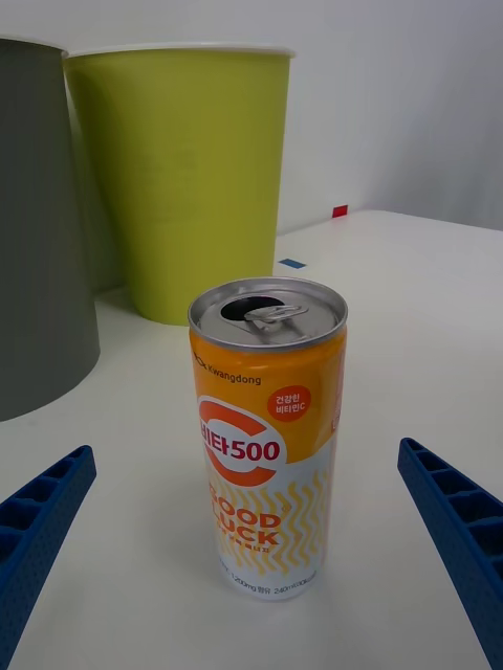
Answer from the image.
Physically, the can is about 136 millimeters in length.
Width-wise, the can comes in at 47 millimeters.
